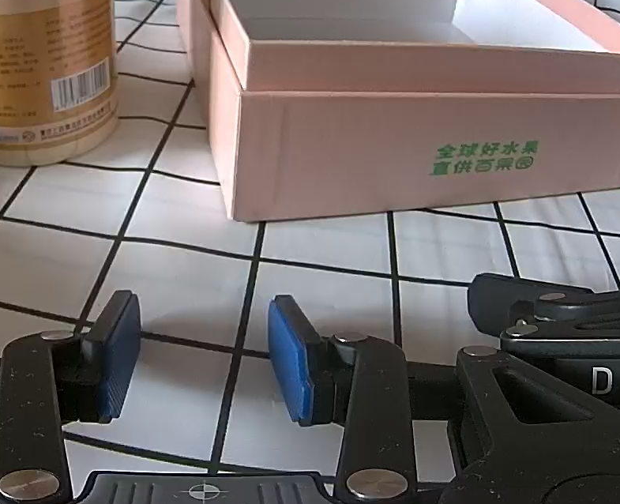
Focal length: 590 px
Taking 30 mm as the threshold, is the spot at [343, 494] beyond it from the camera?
yes
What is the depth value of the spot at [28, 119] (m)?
0.201 m
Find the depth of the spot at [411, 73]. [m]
0.188 m
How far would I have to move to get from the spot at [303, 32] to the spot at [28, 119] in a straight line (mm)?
194 mm
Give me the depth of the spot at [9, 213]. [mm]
194 mm
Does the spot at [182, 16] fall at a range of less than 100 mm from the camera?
no
